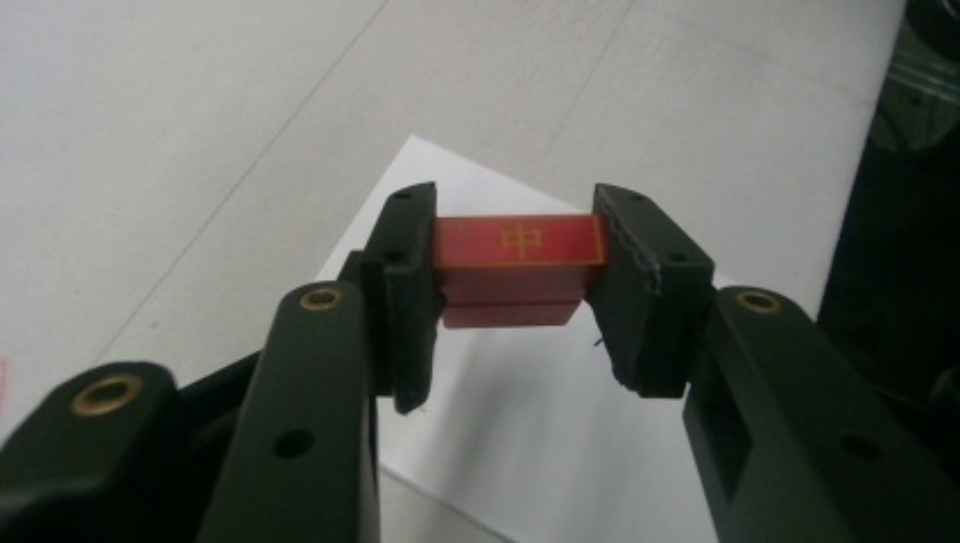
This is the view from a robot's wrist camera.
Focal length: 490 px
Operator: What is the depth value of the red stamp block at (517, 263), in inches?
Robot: 3.9 in
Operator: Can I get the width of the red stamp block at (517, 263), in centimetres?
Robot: 3.2 cm
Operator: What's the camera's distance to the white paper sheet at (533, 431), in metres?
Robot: 0.149 m
